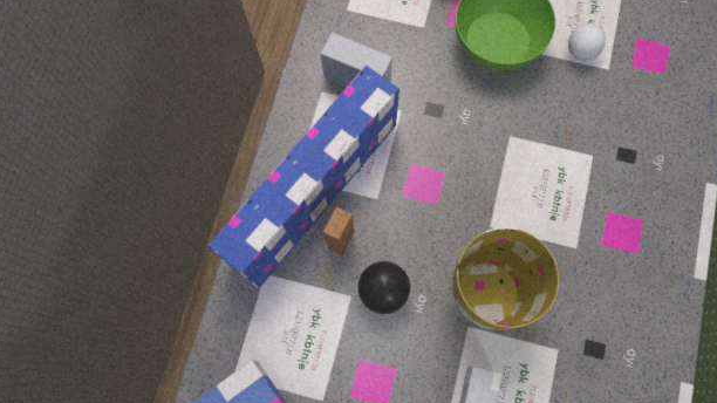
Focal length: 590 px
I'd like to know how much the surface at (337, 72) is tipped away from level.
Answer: 90 degrees
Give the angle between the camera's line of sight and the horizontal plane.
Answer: 72 degrees
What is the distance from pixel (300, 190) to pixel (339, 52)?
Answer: 18.6 centimetres
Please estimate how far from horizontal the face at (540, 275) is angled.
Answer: 85 degrees
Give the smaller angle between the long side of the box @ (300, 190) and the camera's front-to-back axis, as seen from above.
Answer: 43 degrees
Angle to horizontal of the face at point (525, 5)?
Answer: 61 degrees
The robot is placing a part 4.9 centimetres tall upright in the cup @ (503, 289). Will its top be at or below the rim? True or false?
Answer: True
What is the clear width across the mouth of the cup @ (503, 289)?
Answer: 9.3 centimetres
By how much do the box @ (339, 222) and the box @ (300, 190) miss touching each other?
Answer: 2.5 centimetres
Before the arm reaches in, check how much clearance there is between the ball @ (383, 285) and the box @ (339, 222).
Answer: 3.4 centimetres
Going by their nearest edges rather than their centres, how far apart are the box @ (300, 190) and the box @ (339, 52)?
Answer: 1.1 centimetres
